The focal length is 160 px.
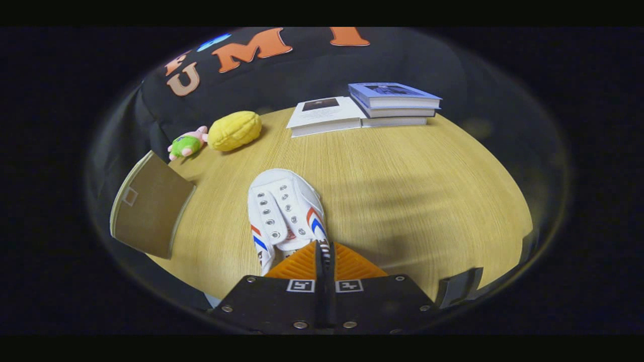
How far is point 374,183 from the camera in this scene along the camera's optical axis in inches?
9.10

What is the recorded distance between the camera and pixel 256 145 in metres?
0.378

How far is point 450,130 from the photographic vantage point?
1.021ft

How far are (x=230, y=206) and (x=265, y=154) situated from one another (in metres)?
0.154

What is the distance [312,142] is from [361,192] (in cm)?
18.1

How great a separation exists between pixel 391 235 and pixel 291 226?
0.110m

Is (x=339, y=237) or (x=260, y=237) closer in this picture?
(x=260, y=237)

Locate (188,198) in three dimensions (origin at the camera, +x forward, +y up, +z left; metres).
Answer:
(0.276, -0.029, 0.315)

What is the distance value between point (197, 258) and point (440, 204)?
1.218 ft

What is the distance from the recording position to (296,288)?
0.067 m

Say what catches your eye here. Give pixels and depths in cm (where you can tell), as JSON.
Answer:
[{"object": "yellow plush cushion", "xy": [235, 130], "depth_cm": 32.5}, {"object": "white canvas shoe", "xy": [284, 211], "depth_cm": 16.9}, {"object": "dark bracket", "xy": [458, 286]}, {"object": "white book", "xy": [324, 115], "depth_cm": 35.7}, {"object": "brown panel", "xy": [148, 211]}, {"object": "wooden table", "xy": [412, 191], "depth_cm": 20.8}]

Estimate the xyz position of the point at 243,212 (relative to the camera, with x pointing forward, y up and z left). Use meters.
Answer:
(0.231, -0.044, 0.131)

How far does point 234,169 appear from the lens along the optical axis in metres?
0.321

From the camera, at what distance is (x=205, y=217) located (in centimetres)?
23.5

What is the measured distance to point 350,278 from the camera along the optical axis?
8.5cm

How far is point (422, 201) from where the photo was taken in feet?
0.633

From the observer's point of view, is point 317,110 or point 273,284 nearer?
point 273,284

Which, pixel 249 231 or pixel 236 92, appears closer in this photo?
pixel 249 231
